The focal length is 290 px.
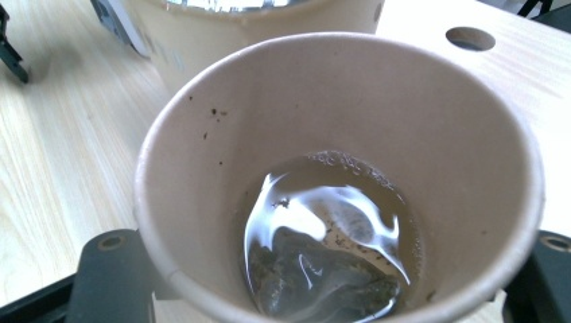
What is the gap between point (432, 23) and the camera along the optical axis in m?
0.341

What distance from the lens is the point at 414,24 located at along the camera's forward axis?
339mm

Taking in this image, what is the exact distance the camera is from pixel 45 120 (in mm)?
263

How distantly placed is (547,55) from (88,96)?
0.460 meters

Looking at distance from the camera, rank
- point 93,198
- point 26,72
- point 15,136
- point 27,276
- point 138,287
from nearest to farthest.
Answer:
point 138,287 → point 27,276 → point 93,198 → point 15,136 → point 26,72

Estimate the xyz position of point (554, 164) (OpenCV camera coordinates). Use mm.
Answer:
(200, 3, 216)

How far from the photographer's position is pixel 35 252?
187 millimetres

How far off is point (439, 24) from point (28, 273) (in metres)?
0.438

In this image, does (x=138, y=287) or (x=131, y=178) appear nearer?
(x=138, y=287)

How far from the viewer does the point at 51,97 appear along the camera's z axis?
0.924 feet

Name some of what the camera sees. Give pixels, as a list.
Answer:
- wet tea bag (317, 276)
- brown paper cup (202, 121)

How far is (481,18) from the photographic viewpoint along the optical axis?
0.345 m

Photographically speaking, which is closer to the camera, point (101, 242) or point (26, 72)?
point (101, 242)

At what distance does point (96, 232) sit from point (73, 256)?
0.018 meters

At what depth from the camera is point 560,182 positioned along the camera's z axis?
0.678 ft

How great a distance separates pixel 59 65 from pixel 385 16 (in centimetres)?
37.4

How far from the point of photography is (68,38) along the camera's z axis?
34.8cm

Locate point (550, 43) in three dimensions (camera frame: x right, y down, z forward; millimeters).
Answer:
(282, -125, 309)
